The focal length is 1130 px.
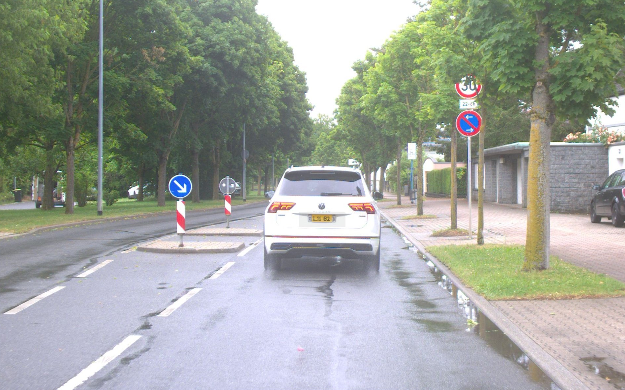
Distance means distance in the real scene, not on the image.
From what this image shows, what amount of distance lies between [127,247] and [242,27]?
28.3 metres

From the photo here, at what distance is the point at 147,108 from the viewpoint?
50.9 m

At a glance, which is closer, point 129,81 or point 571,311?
point 571,311

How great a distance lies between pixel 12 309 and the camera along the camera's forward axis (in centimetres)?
1221

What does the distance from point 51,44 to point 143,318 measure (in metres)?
25.5

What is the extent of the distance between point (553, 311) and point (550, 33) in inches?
172

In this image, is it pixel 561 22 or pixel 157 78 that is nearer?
pixel 561 22

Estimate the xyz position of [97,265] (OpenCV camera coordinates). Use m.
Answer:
(-3.40, 1.11, 17.85)

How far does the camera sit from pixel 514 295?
13.3 metres

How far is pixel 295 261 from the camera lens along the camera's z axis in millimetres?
16738

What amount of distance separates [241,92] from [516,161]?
13.0 meters

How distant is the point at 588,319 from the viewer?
11630 mm

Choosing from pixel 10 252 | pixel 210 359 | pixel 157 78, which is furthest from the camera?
pixel 157 78

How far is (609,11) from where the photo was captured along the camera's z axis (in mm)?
15887

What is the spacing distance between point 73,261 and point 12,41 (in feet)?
46.2

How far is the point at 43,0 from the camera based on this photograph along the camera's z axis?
94.0ft

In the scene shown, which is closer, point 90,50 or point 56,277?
point 56,277

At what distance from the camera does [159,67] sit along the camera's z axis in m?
41.5

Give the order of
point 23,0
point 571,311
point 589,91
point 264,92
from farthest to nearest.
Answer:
point 264,92, point 23,0, point 589,91, point 571,311

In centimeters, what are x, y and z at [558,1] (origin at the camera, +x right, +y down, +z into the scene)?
(320, -249, 1466)

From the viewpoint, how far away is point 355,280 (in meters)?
16.3

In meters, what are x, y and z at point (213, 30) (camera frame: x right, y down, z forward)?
(-4.26, -7.05, 48.62)

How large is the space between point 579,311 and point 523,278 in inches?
88.1
